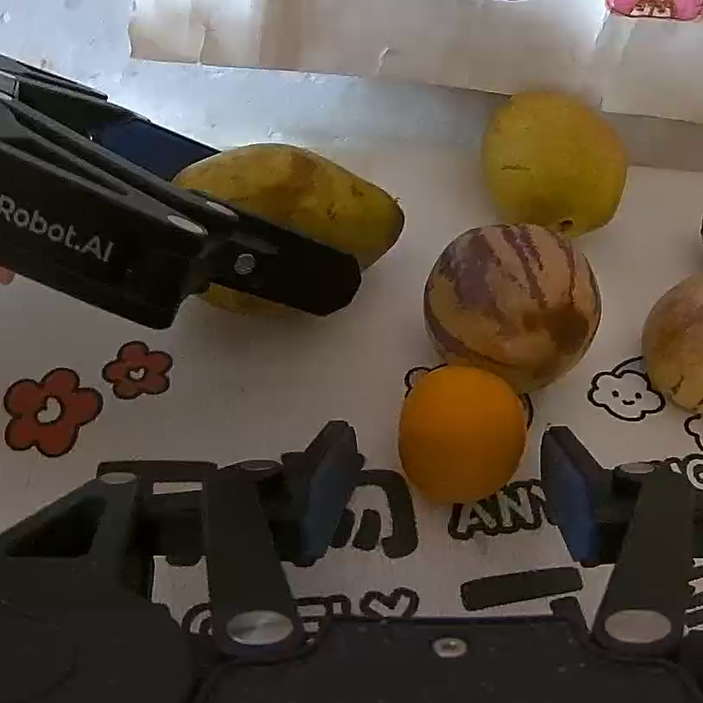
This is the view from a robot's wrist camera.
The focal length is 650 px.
If someone dragged the yellow pear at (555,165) to the small orange at (464,425), would that drag bring the object closer to the camera or farther from it?
A) closer B) farther

A)

Move the small orange at (464,425), not the camera: which way, horizontally, gets it centred in the image?
A) right B) left

B)

If the striped melon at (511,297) were slid to the small orange at (464,425), which way would it move in the image, down or up?
A) up B) down

B)

The direction from the striped melon to the yellow pear in the image: down or up?
A) down B) up

B)

Quick one: the small orange at (464,425) narrower than 60mm?
A) No B) Yes

B)

